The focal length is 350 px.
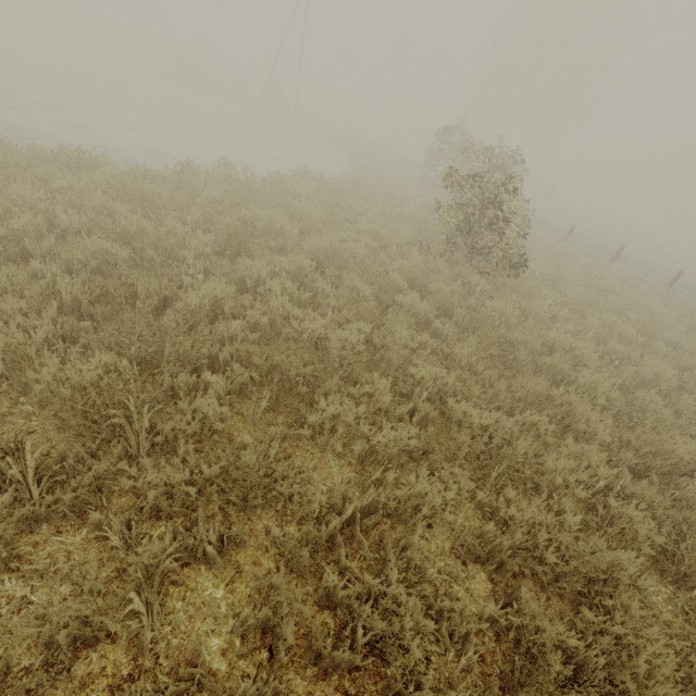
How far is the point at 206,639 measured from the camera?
2211 millimetres

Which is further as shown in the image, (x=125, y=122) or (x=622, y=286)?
(x=125, y=122)

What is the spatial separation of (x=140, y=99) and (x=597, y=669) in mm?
30664

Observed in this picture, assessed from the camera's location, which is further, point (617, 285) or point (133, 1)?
point (133, 1)

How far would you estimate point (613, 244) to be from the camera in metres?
24.8

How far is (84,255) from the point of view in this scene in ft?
15.2

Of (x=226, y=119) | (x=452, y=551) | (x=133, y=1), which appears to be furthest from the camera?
(x=133, y=1)

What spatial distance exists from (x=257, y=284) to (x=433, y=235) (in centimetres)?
757

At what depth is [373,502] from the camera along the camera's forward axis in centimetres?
312

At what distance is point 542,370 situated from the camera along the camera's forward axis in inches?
242

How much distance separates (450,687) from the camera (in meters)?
2.33

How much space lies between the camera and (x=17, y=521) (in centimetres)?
244

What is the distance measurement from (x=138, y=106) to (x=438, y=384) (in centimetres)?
2466

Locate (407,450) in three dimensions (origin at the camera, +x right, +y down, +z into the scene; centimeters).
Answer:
(68, 117, 397)

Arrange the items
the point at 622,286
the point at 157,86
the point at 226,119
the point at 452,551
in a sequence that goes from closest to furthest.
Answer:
1. the point at 452,551
2. the point at 622,286
3. the point at 226,119
4. the point at 157,86

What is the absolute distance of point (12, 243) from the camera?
4.32 meters

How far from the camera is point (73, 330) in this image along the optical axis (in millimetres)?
3691

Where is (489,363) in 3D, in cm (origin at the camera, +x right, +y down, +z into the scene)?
(230, 26, 563)

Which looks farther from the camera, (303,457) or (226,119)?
(226,119)

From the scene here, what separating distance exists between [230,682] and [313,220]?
8060 millimetres

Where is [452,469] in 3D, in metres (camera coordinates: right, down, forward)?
(1.05, 1.22, 3.50)
